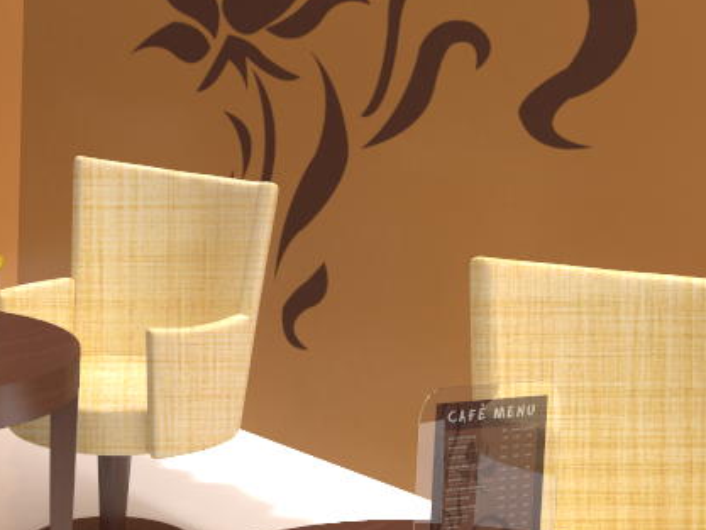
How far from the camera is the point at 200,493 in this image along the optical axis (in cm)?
455

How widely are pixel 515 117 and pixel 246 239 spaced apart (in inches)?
30.7

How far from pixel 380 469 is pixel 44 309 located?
3.55 ft

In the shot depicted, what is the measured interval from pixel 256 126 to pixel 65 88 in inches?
42.6

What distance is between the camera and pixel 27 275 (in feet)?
18.8

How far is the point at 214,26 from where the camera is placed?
4801 millimetres

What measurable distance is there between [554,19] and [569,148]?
1.08ft

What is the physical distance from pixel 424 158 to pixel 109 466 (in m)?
1.20

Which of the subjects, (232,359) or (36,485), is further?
(36,485)

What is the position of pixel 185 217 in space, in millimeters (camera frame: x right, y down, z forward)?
(-473, -134, 4213)

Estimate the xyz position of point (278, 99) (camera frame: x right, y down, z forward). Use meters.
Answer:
(-0.23, -0.51, 4.61)

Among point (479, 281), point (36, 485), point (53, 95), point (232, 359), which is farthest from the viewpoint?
point (53, 95)

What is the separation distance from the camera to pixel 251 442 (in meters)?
5.02

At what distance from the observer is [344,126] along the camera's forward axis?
4415 mm

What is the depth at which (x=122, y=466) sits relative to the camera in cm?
399

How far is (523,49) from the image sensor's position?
3.91 meters

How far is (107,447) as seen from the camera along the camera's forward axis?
3.72 metres

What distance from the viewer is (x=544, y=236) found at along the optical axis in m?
3.92

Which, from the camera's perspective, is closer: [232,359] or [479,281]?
[479,281]

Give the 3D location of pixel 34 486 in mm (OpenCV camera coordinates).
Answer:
(-957, 664, 4524)

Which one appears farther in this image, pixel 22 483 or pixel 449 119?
pixel 22 483

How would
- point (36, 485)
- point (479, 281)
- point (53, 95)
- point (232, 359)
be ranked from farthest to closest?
point (53, 95) > point (36, 485) > point (232, 359) > point (479, 281)

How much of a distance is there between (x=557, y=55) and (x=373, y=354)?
42.8 inches
